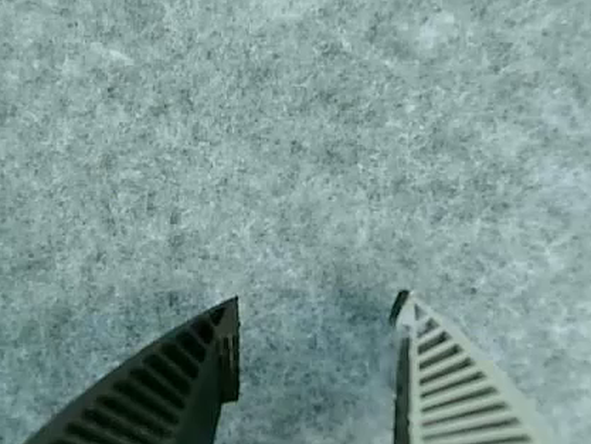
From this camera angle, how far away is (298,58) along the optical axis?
5.23 inches

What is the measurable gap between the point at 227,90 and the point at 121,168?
0.093ft

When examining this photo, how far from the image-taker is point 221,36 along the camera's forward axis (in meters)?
0.14

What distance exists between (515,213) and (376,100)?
0.04m

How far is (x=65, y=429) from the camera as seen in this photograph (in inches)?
3.55

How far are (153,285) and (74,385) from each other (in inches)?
1.08

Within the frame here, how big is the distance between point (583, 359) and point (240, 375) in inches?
2.58

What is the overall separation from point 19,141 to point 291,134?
6.1cm

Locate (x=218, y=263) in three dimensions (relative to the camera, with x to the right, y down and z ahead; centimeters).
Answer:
(-1.6, 0.9, 13.3)

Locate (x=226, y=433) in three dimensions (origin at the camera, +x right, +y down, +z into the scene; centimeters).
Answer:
(-1.4, 4.3, 13.1)

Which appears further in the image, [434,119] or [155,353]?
[434,119]

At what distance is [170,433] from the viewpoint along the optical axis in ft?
0.30

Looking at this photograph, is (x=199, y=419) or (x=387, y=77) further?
(x=387, y=77)

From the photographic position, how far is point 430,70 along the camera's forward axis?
0.13m

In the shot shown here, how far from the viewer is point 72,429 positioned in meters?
0.09

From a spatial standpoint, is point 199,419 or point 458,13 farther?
point 458,13

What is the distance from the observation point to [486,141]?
0.418 feet

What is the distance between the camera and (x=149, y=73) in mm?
137

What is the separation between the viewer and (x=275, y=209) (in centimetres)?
13.2

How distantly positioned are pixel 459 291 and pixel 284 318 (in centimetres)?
3.5

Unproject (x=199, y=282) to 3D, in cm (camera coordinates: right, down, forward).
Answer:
(-2.0, 1.3, 13.3)
